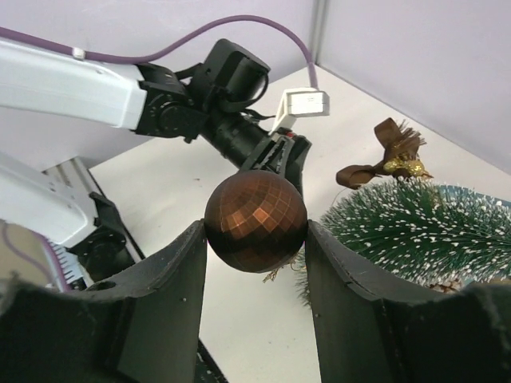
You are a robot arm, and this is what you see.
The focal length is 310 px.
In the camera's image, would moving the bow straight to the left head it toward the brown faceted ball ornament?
yes
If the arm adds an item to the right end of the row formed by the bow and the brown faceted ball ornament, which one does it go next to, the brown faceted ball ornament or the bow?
the bow
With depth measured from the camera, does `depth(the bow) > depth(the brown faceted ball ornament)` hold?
yes
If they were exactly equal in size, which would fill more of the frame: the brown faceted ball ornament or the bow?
the brown faceted ball ornament
